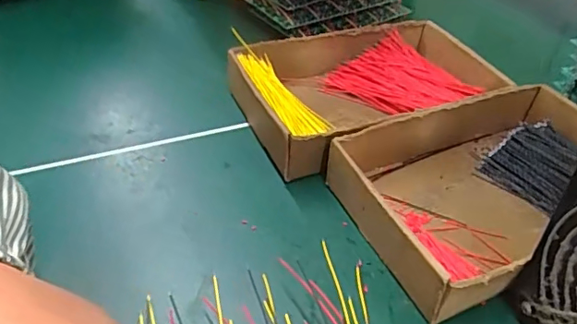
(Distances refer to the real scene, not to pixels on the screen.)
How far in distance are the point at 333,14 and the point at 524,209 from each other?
32.5cm

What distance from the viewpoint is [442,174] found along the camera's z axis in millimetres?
428

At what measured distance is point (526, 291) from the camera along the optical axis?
0.320 meters

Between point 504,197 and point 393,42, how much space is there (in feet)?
0.706

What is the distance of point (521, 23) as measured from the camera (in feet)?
3.382

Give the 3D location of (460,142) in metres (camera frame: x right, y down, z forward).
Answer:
(0.157, -0.018, 0.465)

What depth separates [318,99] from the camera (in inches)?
20.55

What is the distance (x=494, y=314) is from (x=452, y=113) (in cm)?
17.6

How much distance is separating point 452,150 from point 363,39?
0.160 metres

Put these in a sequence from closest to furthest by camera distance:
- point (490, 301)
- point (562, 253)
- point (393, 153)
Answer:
point (562, 253) < point (490, 301) < point (393, 153)

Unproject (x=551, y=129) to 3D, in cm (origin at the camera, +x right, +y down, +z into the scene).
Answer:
(24.1, -2.9, 46.0)

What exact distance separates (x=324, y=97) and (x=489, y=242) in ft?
0.729

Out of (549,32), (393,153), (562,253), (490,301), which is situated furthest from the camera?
(549,32)

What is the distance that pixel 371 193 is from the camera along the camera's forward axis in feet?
1.136

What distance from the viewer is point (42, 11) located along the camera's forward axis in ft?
2.172

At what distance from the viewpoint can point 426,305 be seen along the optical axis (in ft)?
1.043

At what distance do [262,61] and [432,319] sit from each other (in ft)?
0.936

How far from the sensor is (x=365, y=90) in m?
0.515

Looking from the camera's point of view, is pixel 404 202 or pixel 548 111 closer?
pixel 404 202

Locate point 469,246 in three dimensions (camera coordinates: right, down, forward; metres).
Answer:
(0.132, 0.061, 0.372)

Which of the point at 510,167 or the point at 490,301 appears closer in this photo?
the point at 490,301

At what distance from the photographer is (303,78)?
20.80 inches

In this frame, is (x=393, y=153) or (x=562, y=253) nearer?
(x=562, y=253)
